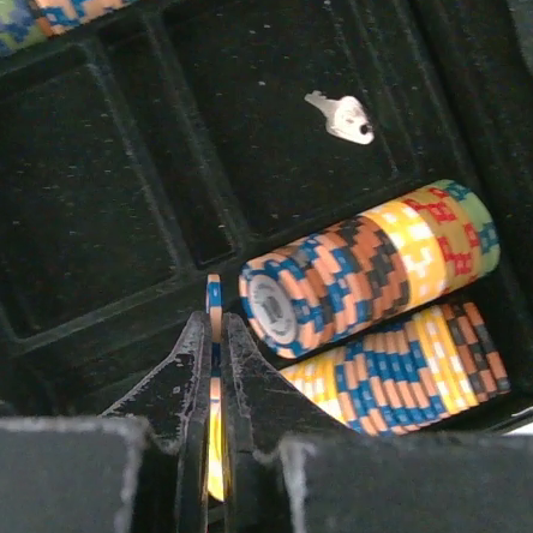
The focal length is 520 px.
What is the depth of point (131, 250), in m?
0.212
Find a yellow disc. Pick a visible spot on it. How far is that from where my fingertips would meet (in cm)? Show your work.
Where the fingertips would meet: at (217, 324), depth ~ 14.9 cm
Yellow disc: at (396, 217), depth ~ 18.1 cm
Forward = object depth - fingertip depth = 18.1 - 14.9 = 3.2 cm
Right of the fingertips ~ 6.2 cm
Down from the fingertips ~ -3.4 cm
Straight-line distance = sqrt(forward**2 + right**2 + down**2) = sqrt(3.2**2 + 6.2**2 + (-3.4)**2) = 7.8 cm
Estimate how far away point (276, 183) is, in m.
0.212
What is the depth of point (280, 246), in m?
0.196
